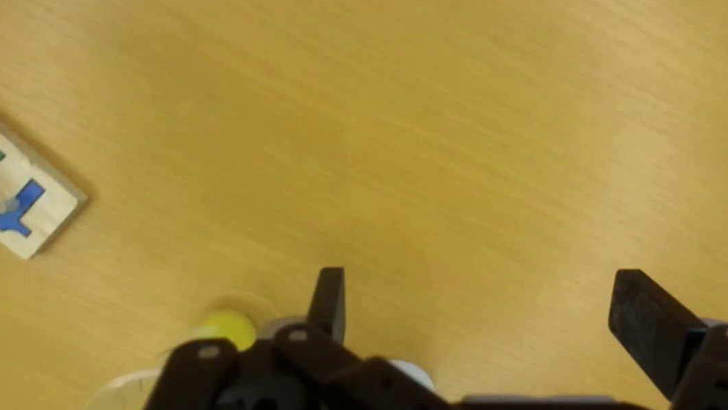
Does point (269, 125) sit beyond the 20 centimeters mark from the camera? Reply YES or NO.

YES

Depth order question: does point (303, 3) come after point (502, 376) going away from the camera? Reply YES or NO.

NO

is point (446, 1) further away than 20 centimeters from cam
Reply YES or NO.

YES

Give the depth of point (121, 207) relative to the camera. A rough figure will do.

31 centimeters

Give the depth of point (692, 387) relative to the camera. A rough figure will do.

9 centimeters

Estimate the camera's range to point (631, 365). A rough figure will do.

33 centimeters

